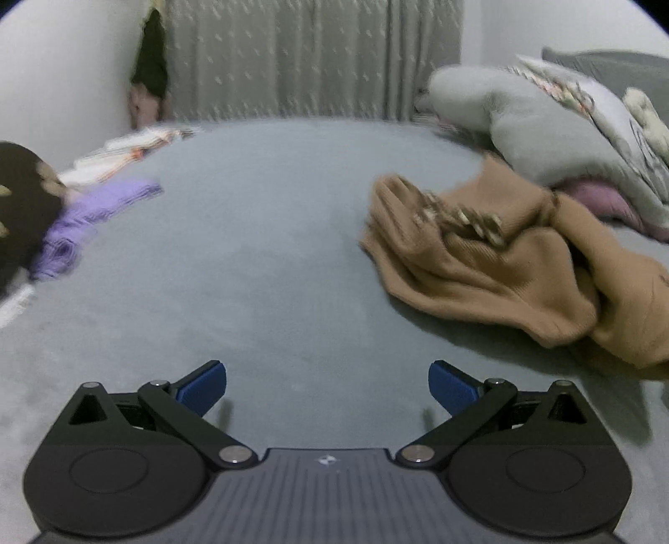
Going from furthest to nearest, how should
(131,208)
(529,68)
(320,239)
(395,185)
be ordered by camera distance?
1. (529,68)
2. (131,208)
3. (320,239)
4. (395,185)

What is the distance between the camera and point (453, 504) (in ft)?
0.139

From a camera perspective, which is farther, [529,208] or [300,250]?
[300,250]

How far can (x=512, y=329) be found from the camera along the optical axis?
21.6 centimetres

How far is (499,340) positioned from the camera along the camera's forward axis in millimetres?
206

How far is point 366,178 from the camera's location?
0.500 m

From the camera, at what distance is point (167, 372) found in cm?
17.6

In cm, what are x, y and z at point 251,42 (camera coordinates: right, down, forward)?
(-57.3, -183.3, 172.7)

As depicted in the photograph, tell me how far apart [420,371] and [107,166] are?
3.183 feet

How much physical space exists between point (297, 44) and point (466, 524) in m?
2.512

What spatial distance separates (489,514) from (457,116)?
1.156 meters

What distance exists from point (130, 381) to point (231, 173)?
0.456 m

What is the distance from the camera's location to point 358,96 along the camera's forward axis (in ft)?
6.650

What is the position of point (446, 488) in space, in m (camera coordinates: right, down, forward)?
(0.023, 0.038, 0.047)

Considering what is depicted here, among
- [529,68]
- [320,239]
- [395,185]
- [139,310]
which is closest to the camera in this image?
[139,310]

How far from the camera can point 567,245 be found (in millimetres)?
180

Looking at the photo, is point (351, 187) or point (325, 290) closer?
point (325, 290)

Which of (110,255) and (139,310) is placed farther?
(110,255)

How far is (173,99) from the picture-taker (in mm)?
1917

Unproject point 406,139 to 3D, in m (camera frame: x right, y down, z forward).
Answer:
(0.246, -0.464, 0.875)

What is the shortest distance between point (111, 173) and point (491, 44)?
260.5 cm

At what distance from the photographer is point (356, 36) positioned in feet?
5.661

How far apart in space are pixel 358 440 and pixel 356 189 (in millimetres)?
382
